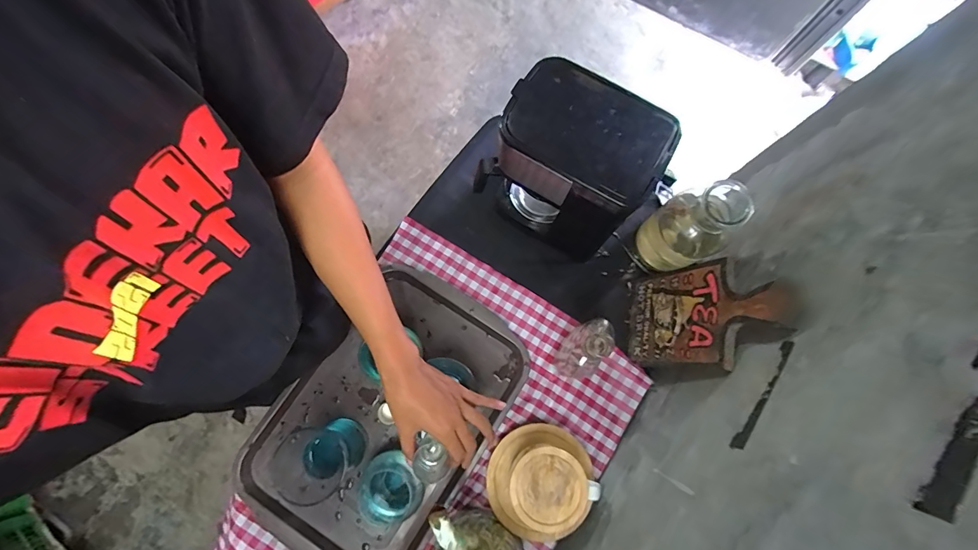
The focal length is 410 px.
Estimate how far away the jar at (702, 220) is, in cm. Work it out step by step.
Edges: (634, 250), (753, 201)
True size ≈ 19.4 cm
Size in the image = √((753 - 634)² + (250 - 201)²) = 129 px
Depth = focal length · true size / size in the image = 410 · 19.4 / 129 = 61.7 cm
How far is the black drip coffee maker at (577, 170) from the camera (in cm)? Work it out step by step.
Edges: (627, 90), (545, 241)
True size ≈ 24.8 cm
Size in the image = √((627 - 545)² + (241 - 90)²) = 172 px
Depth = focal length · true size / size in the image = 410 · 24.8 / 172 = 59.1 cm
